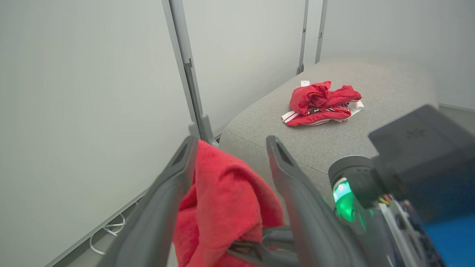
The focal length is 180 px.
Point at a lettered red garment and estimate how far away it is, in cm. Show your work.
Position in the image: (319, 104)
Opposite edges: (317, 83), (325, 122)
Size in pixels = √((325 − 317)² + (122 − 83)²) = 40 px
Physical size ≈ 10.3 cm
Distance = focal length × physical size / size in pixels = 180 × 10.3 / 40 = 46.4 cm
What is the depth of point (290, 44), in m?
1.26
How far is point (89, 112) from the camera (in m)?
0.49
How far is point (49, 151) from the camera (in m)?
0.45
